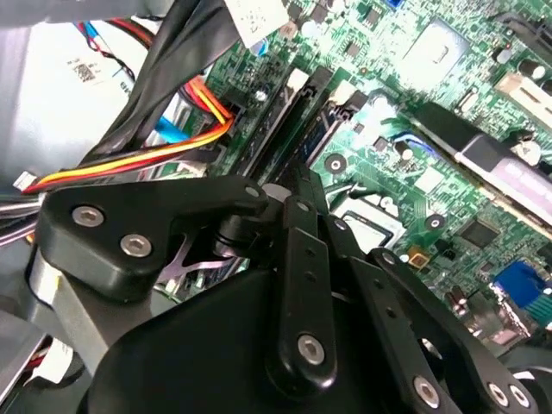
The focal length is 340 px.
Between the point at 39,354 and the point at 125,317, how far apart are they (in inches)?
6.36

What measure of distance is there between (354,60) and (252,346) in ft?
0.460

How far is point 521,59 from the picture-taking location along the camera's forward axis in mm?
159

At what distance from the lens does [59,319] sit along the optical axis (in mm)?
75

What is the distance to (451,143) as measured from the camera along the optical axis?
11.8cm

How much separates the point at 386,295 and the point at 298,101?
4.14 inches

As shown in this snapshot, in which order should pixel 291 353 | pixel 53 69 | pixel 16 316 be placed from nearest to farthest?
pixel 291 353, pixel 16 316, pixel 53 69

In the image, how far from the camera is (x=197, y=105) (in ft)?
0.441

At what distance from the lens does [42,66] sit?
0.592 ft

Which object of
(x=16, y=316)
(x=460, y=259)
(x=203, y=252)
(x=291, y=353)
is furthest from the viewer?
(x=460, y=259)

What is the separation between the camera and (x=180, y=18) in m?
0.097

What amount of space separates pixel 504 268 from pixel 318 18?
200mm

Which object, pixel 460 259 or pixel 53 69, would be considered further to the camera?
pixel 460 259

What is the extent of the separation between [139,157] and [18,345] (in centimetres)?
10.2

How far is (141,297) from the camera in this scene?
75 millimetres

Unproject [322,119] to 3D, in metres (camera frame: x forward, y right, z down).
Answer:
(0.161, 0.022, -0.040)

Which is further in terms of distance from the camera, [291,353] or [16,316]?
[16,316]

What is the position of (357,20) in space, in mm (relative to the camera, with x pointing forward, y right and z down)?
(152, 37, -83)

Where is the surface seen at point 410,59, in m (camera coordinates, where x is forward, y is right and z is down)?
(0.161, 0.064, -0.068)

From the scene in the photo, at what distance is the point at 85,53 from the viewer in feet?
0.402

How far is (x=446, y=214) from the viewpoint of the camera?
0.206 metres

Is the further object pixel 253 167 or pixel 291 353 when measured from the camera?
pixel 253 167

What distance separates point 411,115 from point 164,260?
0.149 metres
